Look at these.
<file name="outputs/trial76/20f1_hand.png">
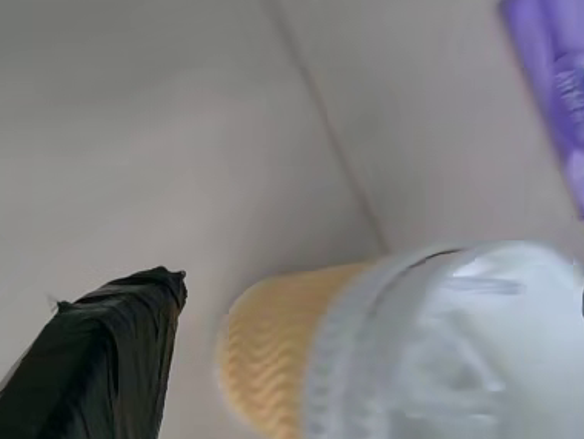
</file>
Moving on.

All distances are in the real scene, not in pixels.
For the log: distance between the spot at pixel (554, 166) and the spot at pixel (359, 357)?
9.2 in
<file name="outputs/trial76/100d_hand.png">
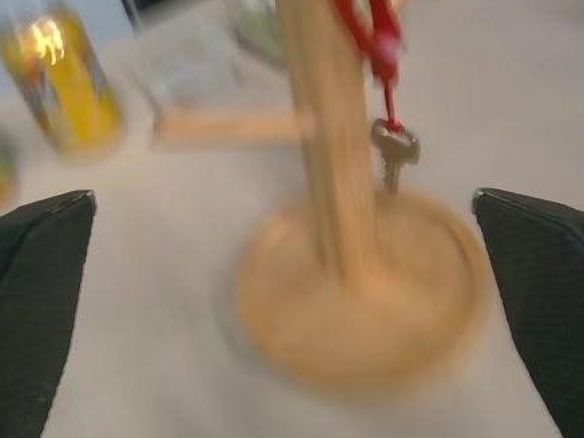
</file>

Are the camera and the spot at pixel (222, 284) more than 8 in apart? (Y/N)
Y
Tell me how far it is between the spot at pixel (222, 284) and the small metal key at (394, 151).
5.6 in
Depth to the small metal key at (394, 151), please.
8.5 in
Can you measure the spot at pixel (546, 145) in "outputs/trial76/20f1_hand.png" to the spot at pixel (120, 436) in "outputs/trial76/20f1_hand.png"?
12.1 in
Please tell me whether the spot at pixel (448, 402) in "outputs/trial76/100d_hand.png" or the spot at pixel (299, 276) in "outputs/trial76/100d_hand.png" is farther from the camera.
the spot at pixel (299, 276) in "outputs/trial76/100d_hand.png"
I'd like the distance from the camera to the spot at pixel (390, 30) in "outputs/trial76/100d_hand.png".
6.4 in
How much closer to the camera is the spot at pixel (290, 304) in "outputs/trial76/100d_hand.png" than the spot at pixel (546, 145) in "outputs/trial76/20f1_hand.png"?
2.1 in
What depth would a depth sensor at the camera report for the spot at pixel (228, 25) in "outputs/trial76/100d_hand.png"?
21.9 in
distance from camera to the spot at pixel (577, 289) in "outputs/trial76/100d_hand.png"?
3.0 in
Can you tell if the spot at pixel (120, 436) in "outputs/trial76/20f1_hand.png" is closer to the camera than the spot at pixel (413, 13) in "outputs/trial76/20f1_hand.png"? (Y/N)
Y
